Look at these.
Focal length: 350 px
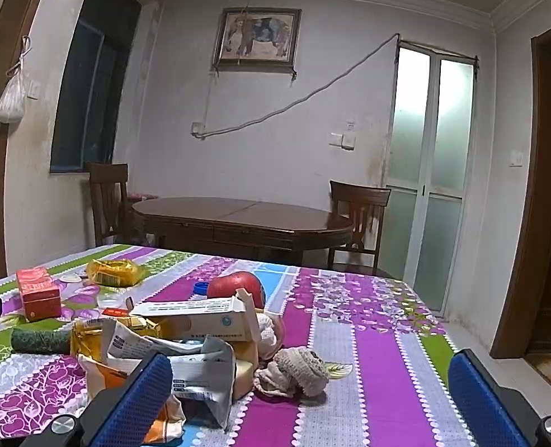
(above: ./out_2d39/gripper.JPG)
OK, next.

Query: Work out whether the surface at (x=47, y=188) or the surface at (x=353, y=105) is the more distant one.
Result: The surface at (x=353, y=105)
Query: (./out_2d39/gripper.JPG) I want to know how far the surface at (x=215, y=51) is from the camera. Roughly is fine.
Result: 2.2 m
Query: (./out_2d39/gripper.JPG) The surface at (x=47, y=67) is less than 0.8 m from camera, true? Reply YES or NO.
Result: NO
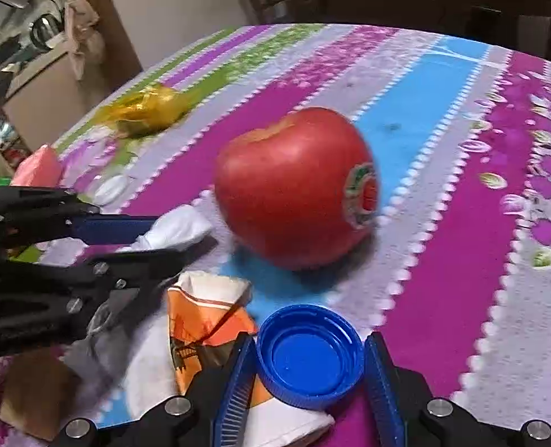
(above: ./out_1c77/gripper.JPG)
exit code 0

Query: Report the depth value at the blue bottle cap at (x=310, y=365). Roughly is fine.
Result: 0.1 m
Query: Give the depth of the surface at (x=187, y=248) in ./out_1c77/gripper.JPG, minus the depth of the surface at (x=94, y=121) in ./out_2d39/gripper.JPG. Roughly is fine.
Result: -1.7 m
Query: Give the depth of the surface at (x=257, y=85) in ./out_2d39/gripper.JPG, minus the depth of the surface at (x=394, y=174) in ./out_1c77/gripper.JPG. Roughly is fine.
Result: 2.0 m
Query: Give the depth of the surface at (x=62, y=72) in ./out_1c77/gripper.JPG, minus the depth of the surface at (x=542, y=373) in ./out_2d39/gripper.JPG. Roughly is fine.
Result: -0.3 m
